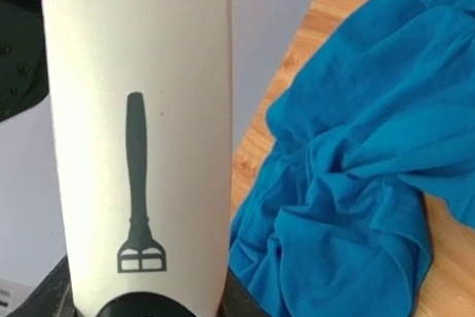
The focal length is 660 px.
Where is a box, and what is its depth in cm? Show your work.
Location: (132, 60)
Edge pixels: (55, 140), (232, 136)
Size in the image = √((232 − 55)² + (140 − 136)²) = 177 px
True size ≈ 2.8 cm
Distance from the camera = focal length × true size / size in the image = 660 × 2.8 / 177 = 10.4 cm
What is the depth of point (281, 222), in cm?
49.6
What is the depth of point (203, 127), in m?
0.104
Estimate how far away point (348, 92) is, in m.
0.513
